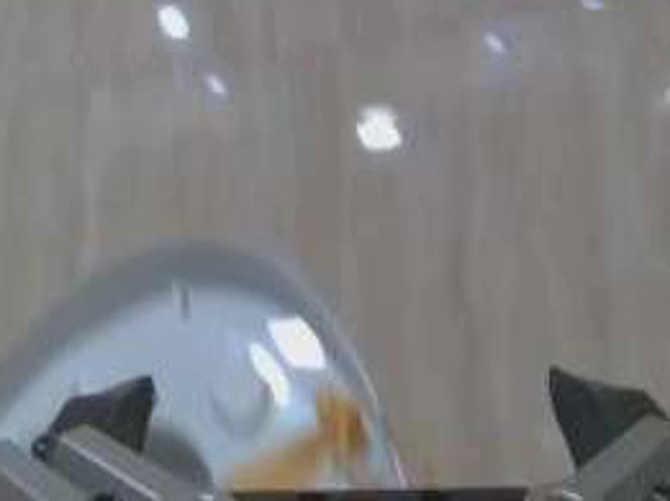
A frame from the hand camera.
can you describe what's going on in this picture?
two dark gripper fingertips poke in from the bottom corners, over a glossy surface with bright light reflections. at the lower left there's a big, rounded, pale and shiny object, with something orange-brown showing near its right side. the picture is pretty blurry, so it's hard to say exactly what those things are.
Please compare the surface at (204, 420) and the surface at (601, 37) and say which is nearer to the camera.
the surface at (204, 420)
What depth would a depth sensor at the camera report for the surface at (486, 116)?
79.8 cm
Say which is nearer to the lens: the surface at (540, 420) or the point at pixel (109, 312).
the point at pixel (109, 312)
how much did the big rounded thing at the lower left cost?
can't tell from a photo
Of the two, the surface at (573, 222) and the surface at (234, 291), which one is farther back?
the surface at (573, 222)
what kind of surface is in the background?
it's a shiny, greyish-brown surface with a wood-grain look.
